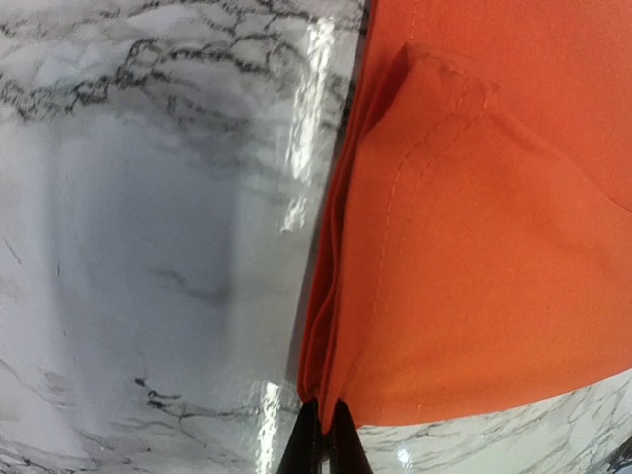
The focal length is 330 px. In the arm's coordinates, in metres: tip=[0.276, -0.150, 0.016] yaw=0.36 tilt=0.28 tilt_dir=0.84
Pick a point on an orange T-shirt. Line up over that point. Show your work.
Orange T-shirt: pixel (472, 286)
Going straight down, the gripper lands at: (317, 394)
Offset right in the picture ≈ 0.049 m
Offset up in the picture ≈ 0.036 m
Picture right, in the arm's axes = (cos(yaw), sin(yaw)) = (cos(0.36), sin(0.36)) = (0.936, 0.352)
Picture up, in the arm's axes = (-sin(yaw), cos(yaw)) = (-0.352, 0.936)
Move = offset right × picture right + offset up × picture up = 0.049 × (0.936, 0.352) + 0.036 × (-0.352, 0.936) = (0.033, 0.051) m
Target = tip + move = (0.276, -0.150) + (0.033, 0.051) = (0.309, -0.099) m
Distance to move = √(0.033² + 0.051²) = 0.061 m
Lined up before the move (within 0.02 m)? 0.061 ≥ 0.02, so no
